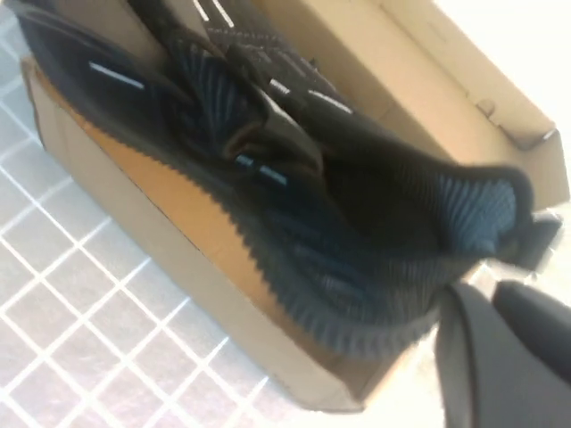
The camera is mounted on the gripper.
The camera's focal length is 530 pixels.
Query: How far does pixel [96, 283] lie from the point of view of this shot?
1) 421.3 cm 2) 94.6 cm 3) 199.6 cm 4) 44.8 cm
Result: 4)
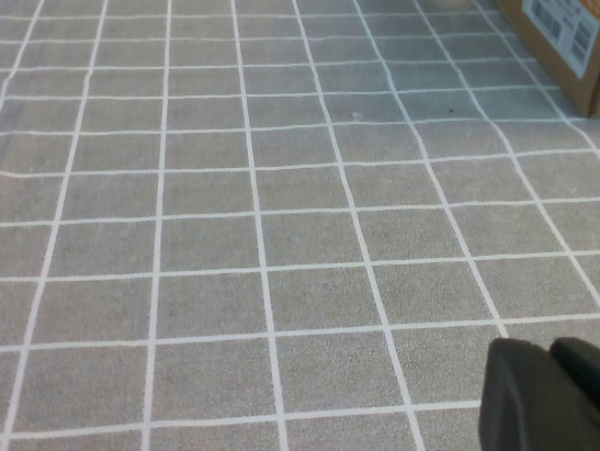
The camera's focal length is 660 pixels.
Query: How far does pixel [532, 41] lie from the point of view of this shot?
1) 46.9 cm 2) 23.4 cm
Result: 1)
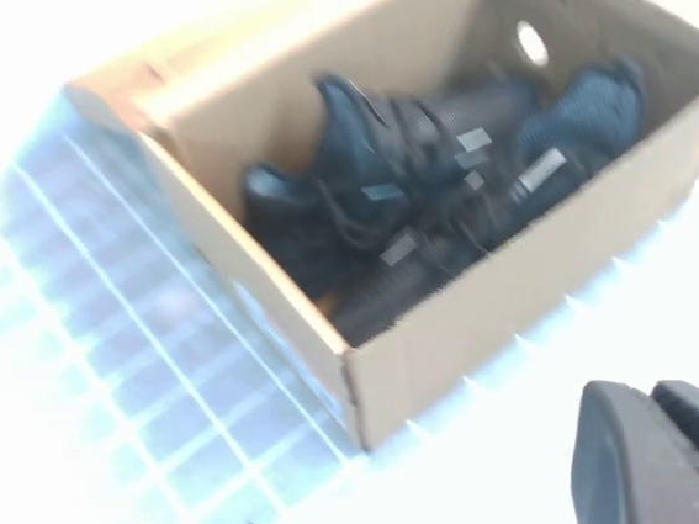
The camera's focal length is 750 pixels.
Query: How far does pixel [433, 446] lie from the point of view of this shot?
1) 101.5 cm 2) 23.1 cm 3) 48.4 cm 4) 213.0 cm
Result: 3)
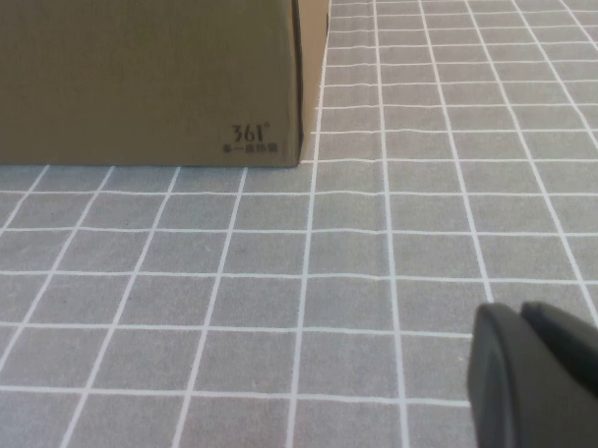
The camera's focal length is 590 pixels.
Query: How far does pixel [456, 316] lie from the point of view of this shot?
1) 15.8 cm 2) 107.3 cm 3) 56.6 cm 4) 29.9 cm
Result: 4)
